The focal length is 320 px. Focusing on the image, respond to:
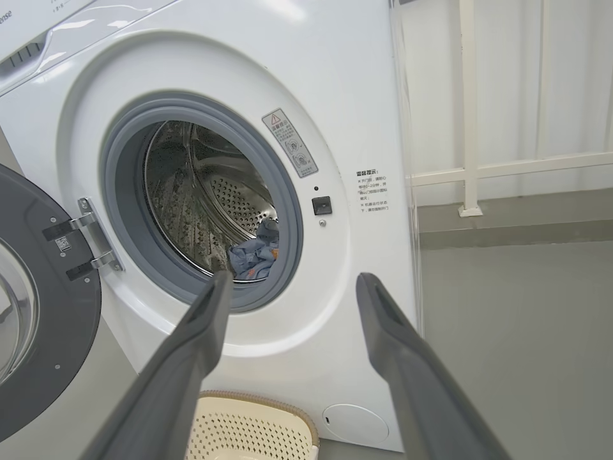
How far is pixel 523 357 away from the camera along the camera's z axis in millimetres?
626

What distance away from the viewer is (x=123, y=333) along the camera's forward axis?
1.851 feet

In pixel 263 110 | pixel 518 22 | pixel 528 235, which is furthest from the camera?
pixel 528 235

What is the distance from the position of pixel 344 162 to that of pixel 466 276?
0.738 meters

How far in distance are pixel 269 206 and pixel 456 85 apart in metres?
0.622

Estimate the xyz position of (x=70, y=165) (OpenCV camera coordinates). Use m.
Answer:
(-0.350, -0.096, 0.437)

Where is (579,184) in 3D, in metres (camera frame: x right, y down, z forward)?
(0.849, -0.142, 1.002)

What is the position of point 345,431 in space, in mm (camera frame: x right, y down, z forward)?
(58, 303, 472)

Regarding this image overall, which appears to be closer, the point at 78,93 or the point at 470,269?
the point at 78,93

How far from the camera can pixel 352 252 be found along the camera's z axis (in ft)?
1.165

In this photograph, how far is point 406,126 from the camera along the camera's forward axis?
12.76 inches

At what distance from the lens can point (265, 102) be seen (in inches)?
12.87

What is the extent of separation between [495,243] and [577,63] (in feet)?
1.698

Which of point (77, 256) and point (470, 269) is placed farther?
point (470, 269)

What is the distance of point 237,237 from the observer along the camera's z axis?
785 mm

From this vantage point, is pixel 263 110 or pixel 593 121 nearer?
pixel 263 110

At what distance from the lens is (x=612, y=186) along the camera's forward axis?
3.223ft

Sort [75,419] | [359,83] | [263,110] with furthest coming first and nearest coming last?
[75,419] > [263,110] > [359,83]

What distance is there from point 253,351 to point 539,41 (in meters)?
1.025

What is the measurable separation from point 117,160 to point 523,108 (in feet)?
3.362

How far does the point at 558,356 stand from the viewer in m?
0.612

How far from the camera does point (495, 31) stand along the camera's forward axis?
836mm

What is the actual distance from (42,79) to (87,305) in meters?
0.332
